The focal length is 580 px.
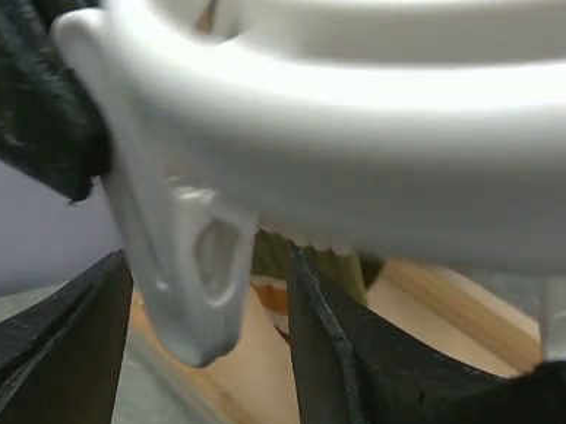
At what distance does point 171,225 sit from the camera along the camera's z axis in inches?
3.32

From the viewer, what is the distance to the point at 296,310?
0.127m

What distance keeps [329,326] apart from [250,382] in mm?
419

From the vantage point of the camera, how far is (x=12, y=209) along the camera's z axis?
0.509m

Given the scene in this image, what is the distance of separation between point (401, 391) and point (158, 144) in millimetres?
43

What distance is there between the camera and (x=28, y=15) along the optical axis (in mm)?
70

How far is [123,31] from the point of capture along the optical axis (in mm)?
73

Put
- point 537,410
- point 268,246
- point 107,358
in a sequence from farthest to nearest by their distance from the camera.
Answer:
point 268,246 → point 107,358 → point 537,410

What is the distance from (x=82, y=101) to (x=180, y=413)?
0.447 meters

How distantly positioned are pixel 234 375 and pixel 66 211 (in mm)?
219

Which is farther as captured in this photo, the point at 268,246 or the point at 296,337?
the point at 268,246

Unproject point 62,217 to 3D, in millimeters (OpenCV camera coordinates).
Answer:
(-212, 5, 534)

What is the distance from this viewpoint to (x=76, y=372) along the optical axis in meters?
0.097

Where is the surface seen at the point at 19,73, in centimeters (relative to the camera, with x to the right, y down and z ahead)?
(-3.4, -1.8, 7.0)

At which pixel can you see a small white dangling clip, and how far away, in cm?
(182, 266), 9.0 cm

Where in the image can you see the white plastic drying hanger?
(405, 139)

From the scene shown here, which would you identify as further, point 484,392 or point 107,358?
point 107,358

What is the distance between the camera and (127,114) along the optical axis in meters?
0.077

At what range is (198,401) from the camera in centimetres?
45.2
